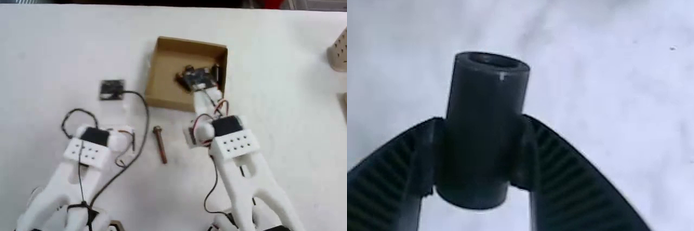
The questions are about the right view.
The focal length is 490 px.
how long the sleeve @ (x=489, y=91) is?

4.0 centimetres.

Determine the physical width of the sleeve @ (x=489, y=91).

1.8 centimetres.

